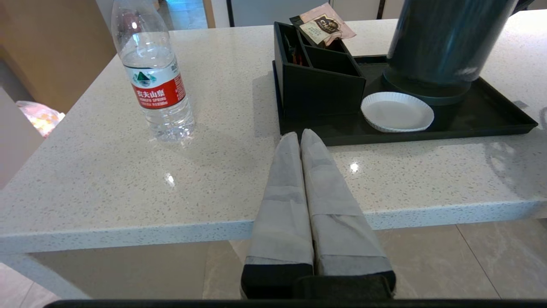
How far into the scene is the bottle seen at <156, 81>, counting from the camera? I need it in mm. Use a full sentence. The bottle seen at <156, 81> is at a depth of 338 millimetres.
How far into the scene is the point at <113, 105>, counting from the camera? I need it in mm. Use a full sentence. The point at <113, 105> is at a depth of 490 millimetres.
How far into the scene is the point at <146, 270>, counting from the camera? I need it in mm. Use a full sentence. The point at <146, 270> is at a depth of 626 millimetres.
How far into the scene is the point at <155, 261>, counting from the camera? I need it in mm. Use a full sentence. The point at <155, 261> is at a depth of 665 millimetres.
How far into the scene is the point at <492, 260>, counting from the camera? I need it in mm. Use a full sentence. The point at <492, 260> is at a depth of 1167 millimetres.
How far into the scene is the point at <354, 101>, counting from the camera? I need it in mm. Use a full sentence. The point at <354, 101> is at a depth of 418 millimetres.
